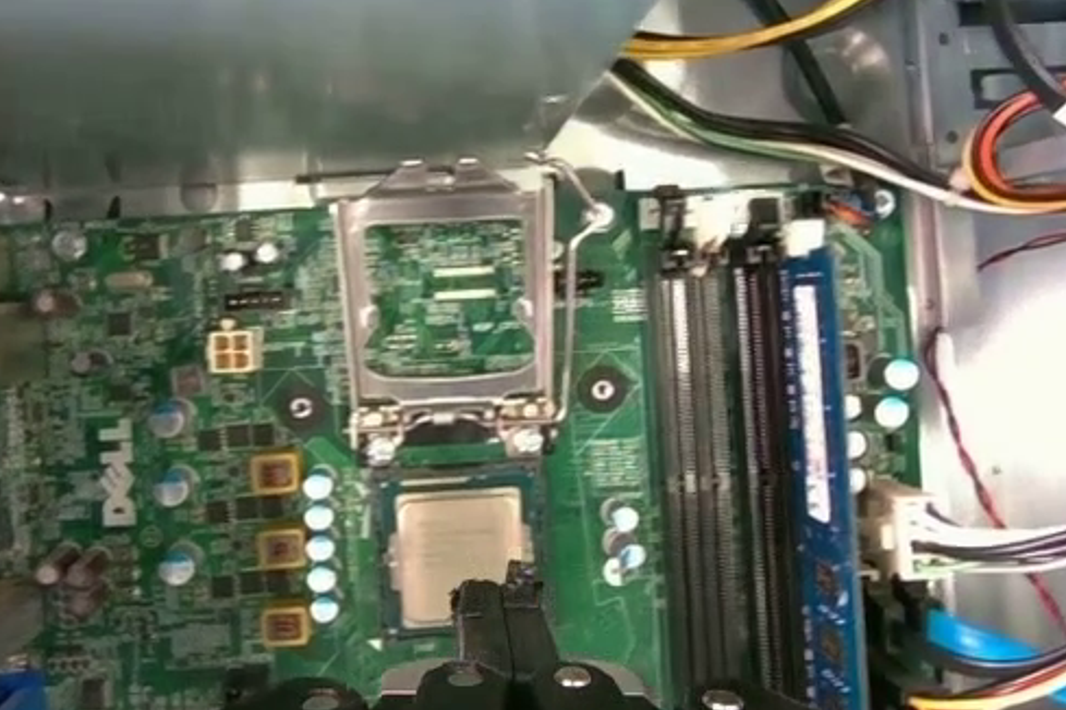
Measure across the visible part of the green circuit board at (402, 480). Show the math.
True size ≈ 15.7 cm
Edges: (25, 507), (651, 463)
Apparent size = √((651 − 25)² + (507 − 463)²) = 628 px
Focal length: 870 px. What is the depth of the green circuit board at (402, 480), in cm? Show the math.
Depth = focal length × true size / apparent size = 870 × 15.7 / 628 = 21.8 cm
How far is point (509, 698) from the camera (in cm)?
10.2
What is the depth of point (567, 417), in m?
0.218
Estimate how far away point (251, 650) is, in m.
0.213
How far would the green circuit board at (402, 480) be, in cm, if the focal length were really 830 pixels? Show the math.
Depth = focal length × true size / apparent size = 830 × 15.7 / 628 = 20.8 cm
